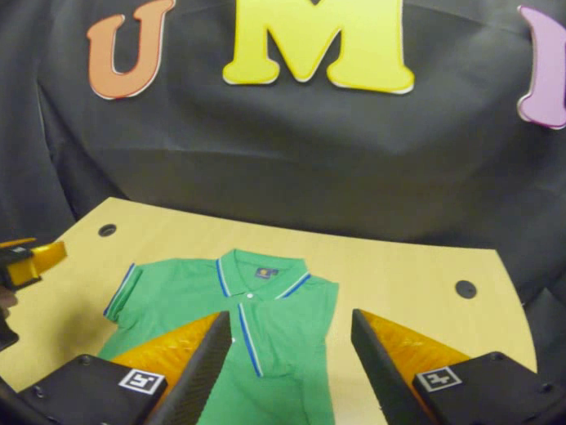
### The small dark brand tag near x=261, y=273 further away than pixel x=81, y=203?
No

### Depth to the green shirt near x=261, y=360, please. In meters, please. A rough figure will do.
0.32 m

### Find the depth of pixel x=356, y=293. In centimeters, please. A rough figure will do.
44 cm

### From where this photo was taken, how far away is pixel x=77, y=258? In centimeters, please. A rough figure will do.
47 cm

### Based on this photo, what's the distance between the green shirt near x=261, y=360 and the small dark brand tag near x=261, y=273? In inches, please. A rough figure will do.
8 in

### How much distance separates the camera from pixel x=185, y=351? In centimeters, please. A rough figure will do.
10 cm

